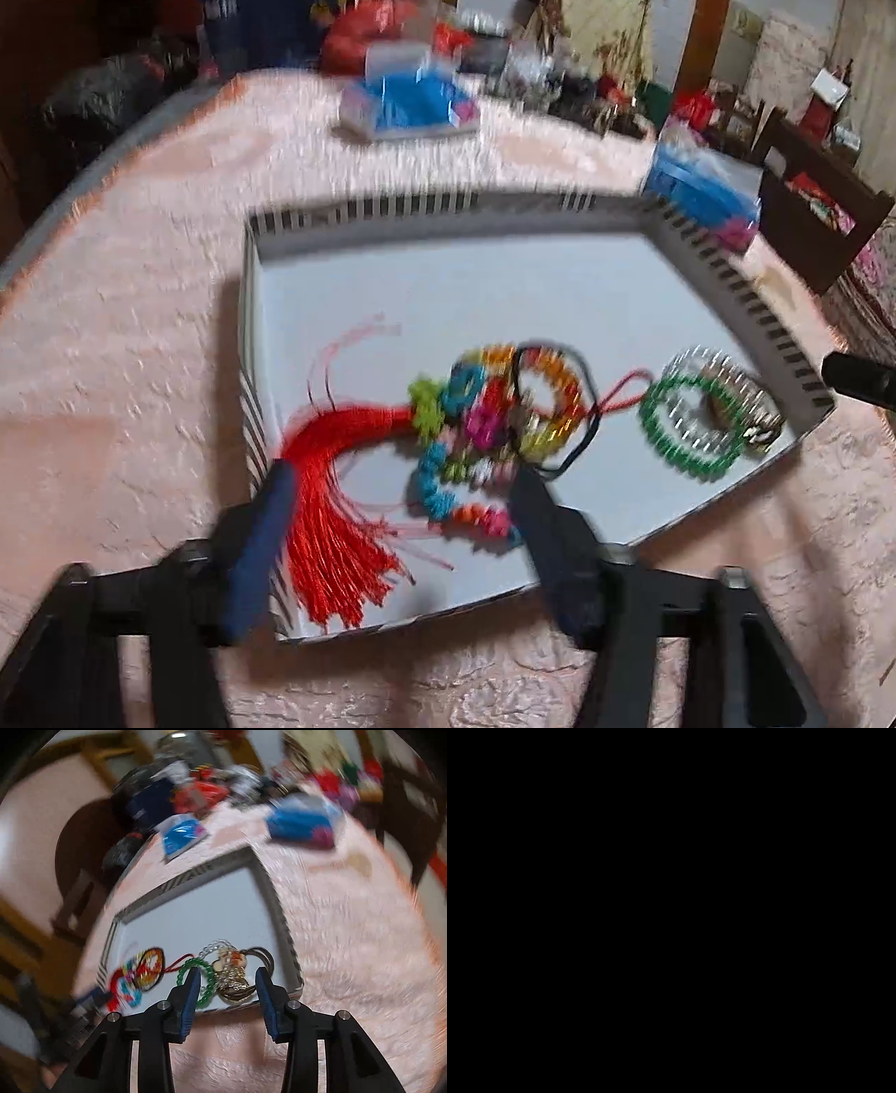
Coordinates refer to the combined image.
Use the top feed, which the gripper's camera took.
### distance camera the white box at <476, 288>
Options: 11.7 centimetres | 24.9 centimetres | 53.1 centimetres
24.9 centimetres

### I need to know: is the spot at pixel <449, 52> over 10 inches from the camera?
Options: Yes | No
Yes

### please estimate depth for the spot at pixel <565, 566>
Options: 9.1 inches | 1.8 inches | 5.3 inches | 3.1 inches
3.1 inches

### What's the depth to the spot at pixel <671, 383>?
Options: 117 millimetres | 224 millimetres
224 millimetres

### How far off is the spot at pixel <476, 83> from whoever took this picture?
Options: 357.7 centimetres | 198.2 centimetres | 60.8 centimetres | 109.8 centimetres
60.8 centimetres

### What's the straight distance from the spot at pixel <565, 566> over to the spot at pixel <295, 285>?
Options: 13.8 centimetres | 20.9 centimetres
20.9 centimetres

